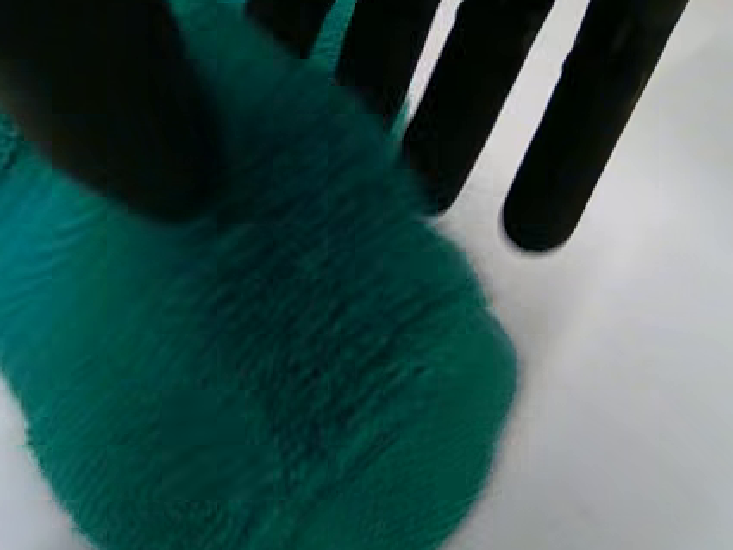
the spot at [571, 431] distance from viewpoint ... 198 millimetres
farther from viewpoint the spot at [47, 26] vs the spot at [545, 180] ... the spot at [545, 180]
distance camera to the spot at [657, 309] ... 245 millimetres
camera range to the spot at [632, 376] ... 219 millimetres
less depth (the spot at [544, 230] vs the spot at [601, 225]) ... the spot at [544, 230]
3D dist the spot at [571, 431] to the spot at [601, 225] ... 99 millimetres
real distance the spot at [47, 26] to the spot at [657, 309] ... 226 millimetres
